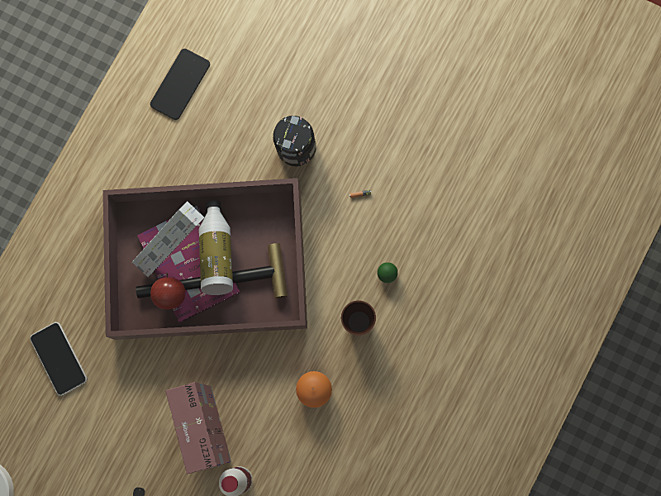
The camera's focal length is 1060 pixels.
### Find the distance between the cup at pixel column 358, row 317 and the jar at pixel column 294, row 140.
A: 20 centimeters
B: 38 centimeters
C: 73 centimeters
B

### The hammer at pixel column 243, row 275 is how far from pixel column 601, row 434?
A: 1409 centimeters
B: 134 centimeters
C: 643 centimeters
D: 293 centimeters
B

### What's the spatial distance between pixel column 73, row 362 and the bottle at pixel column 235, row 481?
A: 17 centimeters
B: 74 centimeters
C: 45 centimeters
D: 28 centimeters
C

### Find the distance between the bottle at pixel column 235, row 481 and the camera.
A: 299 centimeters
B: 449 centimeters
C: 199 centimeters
C

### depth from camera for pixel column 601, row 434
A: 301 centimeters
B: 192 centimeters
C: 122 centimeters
A

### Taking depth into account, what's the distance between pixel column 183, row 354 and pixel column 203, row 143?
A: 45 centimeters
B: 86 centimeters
A

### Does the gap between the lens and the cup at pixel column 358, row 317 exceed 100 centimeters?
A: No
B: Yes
B

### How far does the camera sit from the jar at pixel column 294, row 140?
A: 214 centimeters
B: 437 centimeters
A

